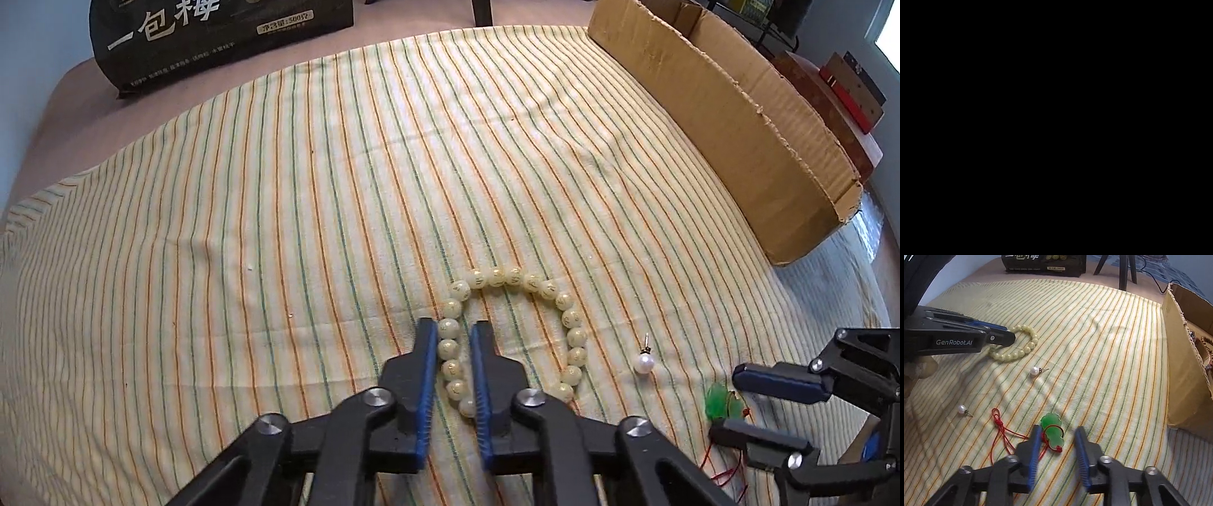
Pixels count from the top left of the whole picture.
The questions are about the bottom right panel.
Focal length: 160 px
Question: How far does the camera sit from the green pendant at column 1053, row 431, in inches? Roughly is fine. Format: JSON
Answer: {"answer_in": 5}

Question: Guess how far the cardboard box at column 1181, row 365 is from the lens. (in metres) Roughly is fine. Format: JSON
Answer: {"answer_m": 0.11}

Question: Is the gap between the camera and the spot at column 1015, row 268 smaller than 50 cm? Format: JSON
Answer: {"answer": true}

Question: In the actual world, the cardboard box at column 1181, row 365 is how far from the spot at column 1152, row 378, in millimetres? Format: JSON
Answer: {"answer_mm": 38}

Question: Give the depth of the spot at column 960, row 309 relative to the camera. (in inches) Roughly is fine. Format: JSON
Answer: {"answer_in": 10}

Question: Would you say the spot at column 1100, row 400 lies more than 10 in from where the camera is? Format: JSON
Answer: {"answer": false}

